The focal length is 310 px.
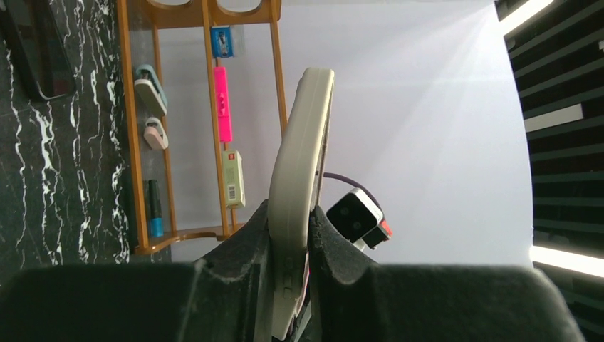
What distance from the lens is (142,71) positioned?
0.563m

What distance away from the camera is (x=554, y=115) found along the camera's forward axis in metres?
2.081

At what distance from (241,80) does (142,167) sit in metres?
0.352

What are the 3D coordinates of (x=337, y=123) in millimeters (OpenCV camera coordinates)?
(107, -132, 806)

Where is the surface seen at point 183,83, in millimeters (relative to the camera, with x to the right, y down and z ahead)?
(-285, -227, 773)

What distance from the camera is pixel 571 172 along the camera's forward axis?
2147 millimetres

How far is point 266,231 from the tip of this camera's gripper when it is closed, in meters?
0.045

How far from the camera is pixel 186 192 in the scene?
0.757 meters

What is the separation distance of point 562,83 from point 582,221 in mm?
966

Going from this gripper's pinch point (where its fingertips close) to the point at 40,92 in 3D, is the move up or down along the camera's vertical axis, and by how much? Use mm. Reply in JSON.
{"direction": "up", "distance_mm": 103}

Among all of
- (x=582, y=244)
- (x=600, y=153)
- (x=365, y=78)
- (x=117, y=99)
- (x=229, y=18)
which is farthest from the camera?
(x=582, y=244)

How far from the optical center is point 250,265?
7.6 centimetres

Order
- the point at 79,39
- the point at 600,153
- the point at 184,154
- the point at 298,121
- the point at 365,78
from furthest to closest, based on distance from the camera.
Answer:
the point at 600,153 → the point at 365,78 → the point at 184,154 → the point at 79,39 → the point at 298,121

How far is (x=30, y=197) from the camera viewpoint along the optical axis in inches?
12.14

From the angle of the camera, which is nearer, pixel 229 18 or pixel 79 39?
pixel 79 39

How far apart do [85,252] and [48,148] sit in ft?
0.451

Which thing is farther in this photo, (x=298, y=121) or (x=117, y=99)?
(x=117, y=99)

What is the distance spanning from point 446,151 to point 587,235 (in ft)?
6.993

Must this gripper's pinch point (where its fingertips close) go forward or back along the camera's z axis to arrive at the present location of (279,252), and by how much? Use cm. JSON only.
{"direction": "back", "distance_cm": 4.5}

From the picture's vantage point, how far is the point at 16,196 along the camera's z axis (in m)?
0.291

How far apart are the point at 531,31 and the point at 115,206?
9.021 feet

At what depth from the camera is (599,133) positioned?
1.937m

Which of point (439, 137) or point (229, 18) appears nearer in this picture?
point (229, 18)

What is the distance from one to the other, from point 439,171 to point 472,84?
0.852ft

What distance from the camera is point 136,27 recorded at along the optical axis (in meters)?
0.594

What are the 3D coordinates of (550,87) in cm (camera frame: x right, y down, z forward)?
(172.9, -58.9, 206.4)

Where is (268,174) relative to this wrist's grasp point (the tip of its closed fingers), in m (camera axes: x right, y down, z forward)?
(-0.070, -0.015, 0.638)
